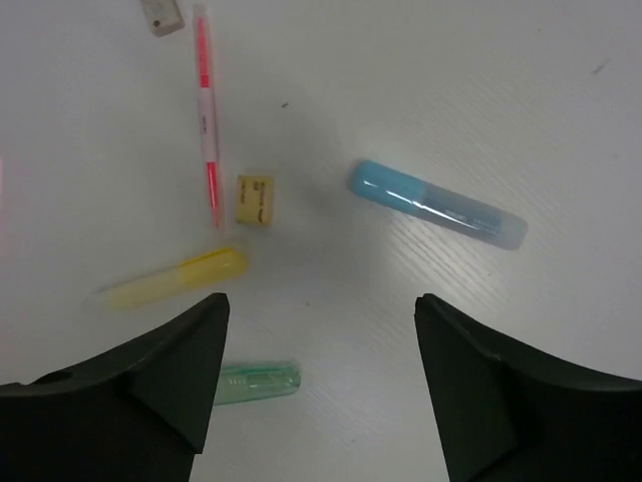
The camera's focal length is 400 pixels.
Query: need distance point (242,272) to the thin pink pen @ (208,121)
(Unit: cm)
Result: roughly 10.6cm
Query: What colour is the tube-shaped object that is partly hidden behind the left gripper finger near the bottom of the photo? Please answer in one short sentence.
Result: The object is green.
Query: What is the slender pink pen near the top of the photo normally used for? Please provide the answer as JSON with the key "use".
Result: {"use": "writing or drawing"}
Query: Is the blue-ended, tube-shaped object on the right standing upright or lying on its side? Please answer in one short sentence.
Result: It is lying on its side.
Query: How far into the scene is the thin pink pen @ (208,121), counting from the camera? (Unit: cm)
Result: roughly 26.6cm
